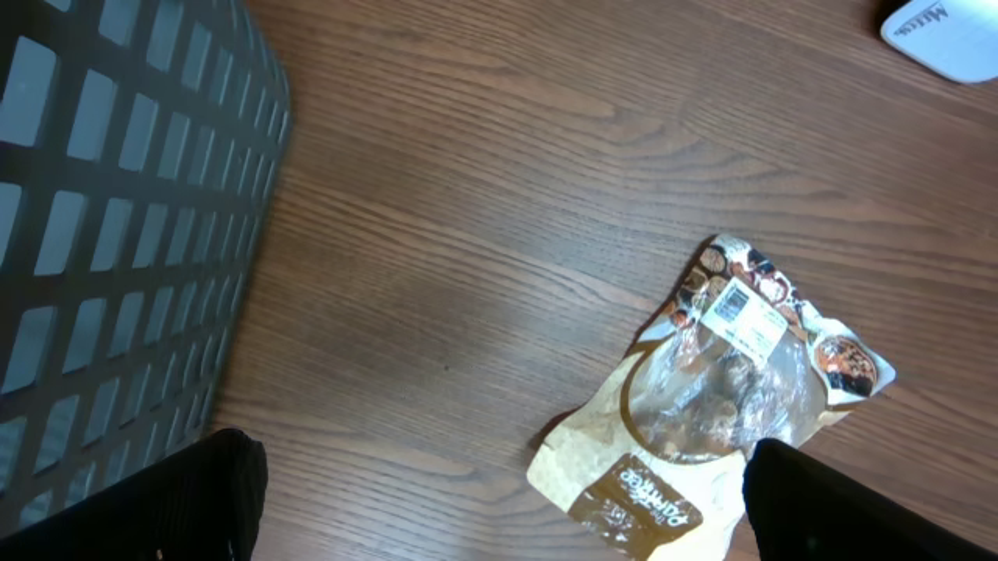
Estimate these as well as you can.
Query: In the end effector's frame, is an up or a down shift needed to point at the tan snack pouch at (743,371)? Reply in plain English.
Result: In gripper coordinates, the vertical direction toward the tan snack pouch at (743,371) is down.
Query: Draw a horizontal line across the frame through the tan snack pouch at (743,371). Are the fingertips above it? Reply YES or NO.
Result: NO.
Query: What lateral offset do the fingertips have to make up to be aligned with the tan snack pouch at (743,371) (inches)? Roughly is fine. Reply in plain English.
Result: The TCP must translate sideways to align with the tan snack pouch at (743,371), by 7 in right.
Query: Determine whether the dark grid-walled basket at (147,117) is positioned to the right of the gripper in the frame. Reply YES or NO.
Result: NO
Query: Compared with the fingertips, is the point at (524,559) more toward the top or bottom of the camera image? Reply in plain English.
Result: The point at (524,559) is nearer the bottom of the camera image than the fingertips.
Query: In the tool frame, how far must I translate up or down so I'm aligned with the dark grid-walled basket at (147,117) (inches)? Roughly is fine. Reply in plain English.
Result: The up/down offset of the dark grid-walled basket at (147,117) from the tool axis, in the gripper's frame, is 2 in up.
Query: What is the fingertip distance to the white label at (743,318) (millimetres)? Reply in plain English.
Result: Measured from the fingertips, the white label at (743,318) is 303 mm away.
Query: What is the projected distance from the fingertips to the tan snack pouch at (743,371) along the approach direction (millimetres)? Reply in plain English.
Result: Projected onto the approach axis, the distance from the fingertips to the tan snack pouch at (743,371) comes to 212 mm.
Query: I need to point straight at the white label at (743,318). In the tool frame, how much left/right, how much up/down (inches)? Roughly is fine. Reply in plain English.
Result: To line the gripper up with the white label at (743,318) in its own frame, it should move 7 in right and 4 in down.
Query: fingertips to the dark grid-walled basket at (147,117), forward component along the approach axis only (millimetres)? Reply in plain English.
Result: The axial distance from the jaws to the dark grid-walled basket at (147,117) is 119 mm.
